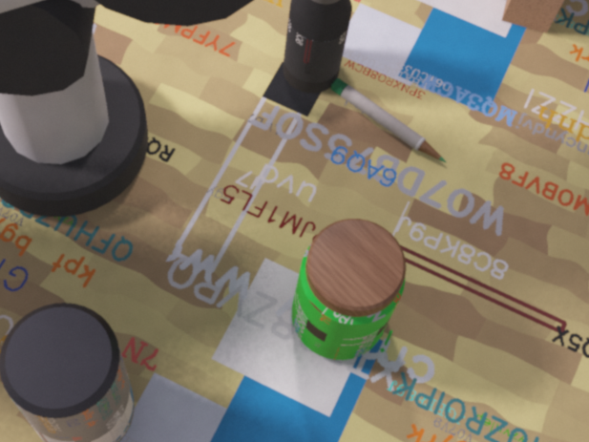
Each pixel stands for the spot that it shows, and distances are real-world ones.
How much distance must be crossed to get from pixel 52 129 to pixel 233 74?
17.7cm

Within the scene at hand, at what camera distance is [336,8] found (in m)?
0.68

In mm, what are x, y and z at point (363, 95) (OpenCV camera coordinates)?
(53, -97, 750)

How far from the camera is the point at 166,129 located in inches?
28.95

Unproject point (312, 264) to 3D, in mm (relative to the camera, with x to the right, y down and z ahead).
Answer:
(11, 27, 587)

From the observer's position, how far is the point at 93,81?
627mm

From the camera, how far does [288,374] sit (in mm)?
663

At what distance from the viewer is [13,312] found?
66.6 centimetres

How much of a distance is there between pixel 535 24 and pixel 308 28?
0.714 ft

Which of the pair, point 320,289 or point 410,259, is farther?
point 410,259

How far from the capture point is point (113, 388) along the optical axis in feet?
1.77

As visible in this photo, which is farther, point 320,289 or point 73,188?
point 73,188

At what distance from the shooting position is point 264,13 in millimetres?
787

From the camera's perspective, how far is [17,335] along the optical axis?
0.54 m

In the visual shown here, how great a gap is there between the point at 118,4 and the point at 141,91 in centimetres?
26.7

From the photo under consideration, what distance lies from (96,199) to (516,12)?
371 mm
